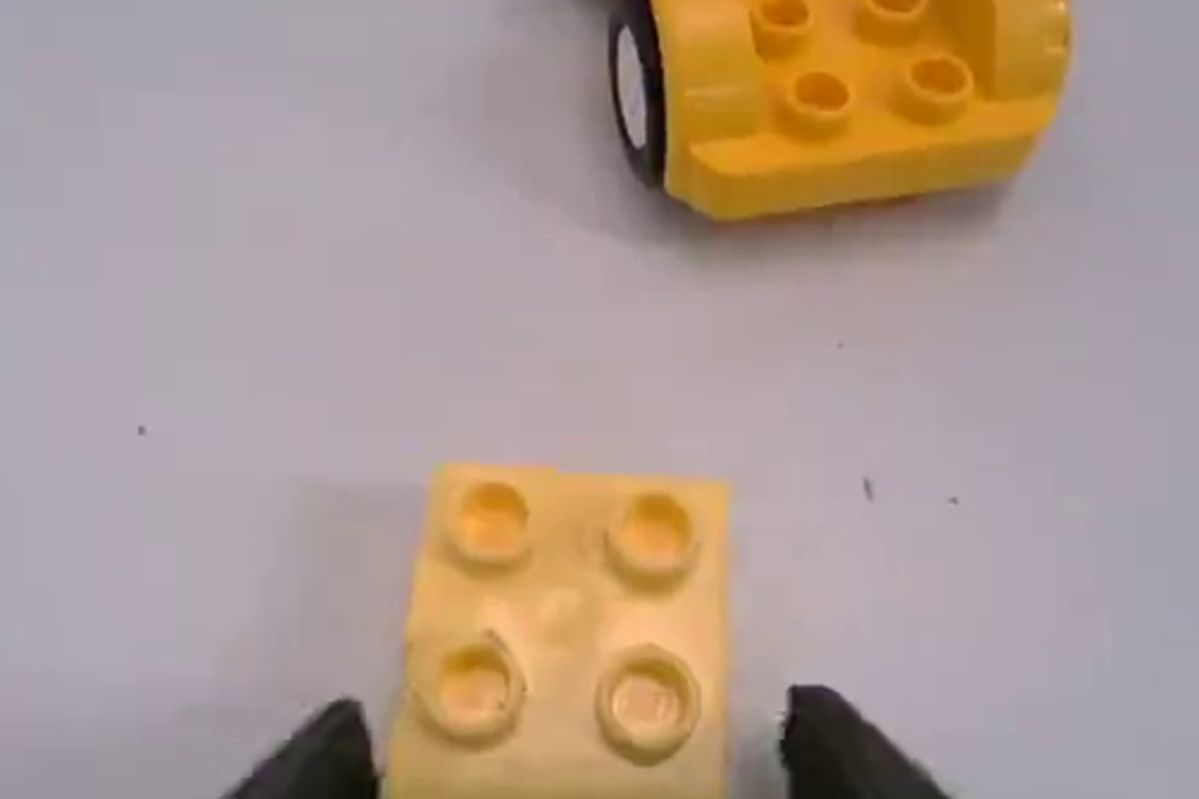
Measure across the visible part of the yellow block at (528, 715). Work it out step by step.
Actual span ≈ 3.0 cm
Edge pixels: (396, 715), (724, 715)
Apparent span = 724 - 396 = 328 px
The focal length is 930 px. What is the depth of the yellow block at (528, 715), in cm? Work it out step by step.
Distance from the camera = focal length * actual span / apparent span = 930 * 3.0 / 328 = 8.5 cm
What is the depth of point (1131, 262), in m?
0.136
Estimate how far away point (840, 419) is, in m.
0.123
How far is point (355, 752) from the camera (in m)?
0.087
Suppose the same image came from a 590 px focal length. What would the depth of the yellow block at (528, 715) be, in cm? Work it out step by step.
Distance from the camera = focal length * actual span / apparent span = 590 * 3.0 / 328 = 5.4 cm
